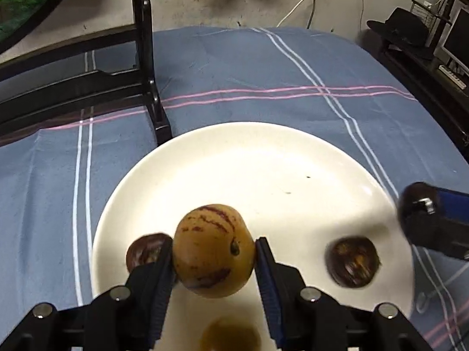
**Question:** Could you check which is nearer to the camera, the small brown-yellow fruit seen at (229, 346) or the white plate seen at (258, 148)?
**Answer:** the small brown-yellow fruit

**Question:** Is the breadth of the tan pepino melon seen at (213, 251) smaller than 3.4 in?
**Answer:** yes

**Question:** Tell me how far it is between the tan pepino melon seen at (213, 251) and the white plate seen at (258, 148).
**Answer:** roughly 6.6 in

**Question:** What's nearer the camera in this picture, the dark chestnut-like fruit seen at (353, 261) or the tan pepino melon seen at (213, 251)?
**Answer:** the tan pepino melon

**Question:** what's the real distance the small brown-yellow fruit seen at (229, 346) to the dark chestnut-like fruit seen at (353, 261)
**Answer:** roughly 4.5 in

